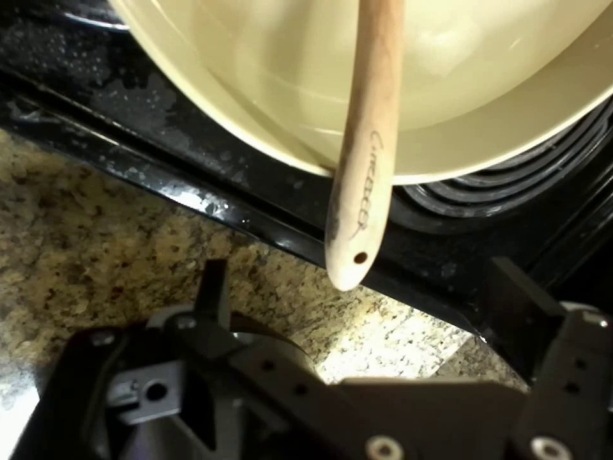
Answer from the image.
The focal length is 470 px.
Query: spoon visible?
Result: Yes
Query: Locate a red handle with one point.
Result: I can't spot any red handle.
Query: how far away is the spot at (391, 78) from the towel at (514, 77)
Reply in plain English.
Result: I don't see the towel anywhere in the frame.
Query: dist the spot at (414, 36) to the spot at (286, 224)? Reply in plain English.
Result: A string stretched from the spot at (414, 36) to the spot at (286, 224) would measure 4.6 inches.
